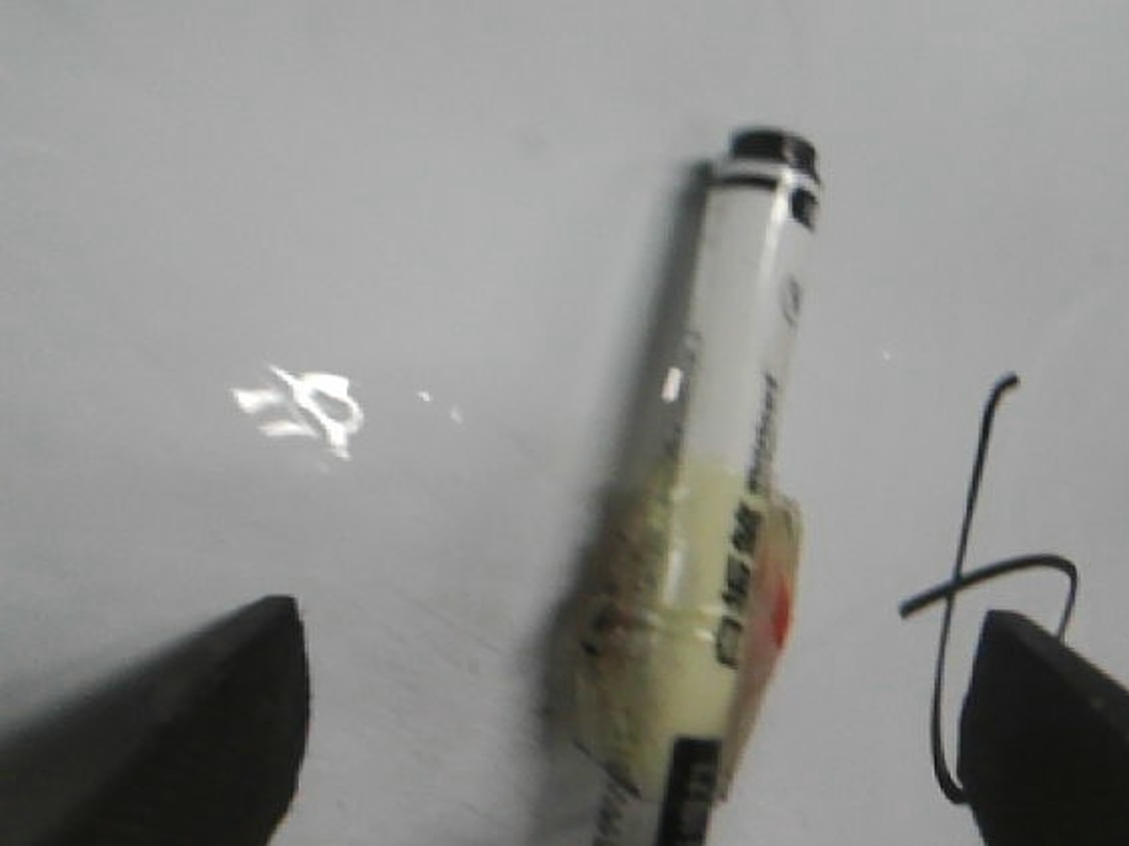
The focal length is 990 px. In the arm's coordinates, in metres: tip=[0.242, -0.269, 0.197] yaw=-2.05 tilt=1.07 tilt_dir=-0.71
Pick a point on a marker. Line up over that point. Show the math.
Marker: pixel (742, 456)
Going straight down, the gripper lands at: (520, 774)
Error right in the image ~ 0.012 m
Error up in the image ~ 0.031 m
Image right, in the arm's axes = (cos(yaw), sin(yaw)) = (cos(-2.05), sin(-2.05)) = (-0.461, -0.887)
Image up, in the arm's axes = (-sin(yaw), cos(yaw)) = (0.887, -0.461)
Move = error right * image right + error up * image up = 0.012 * (-0.461, -0.887) + 0.031 * (0.887, -0.461) = (0.022, -0.025) m
Target = tip + move = (0.242, -0.269) + (0.022, -0.025) = (0.264, -0.294) m
Length of the move = sqrt(0.022**2 + (-0.025)**2) = 0.033 m
Lined up before the move (within 0.02 m)? 0.033 >= 0.02, so no
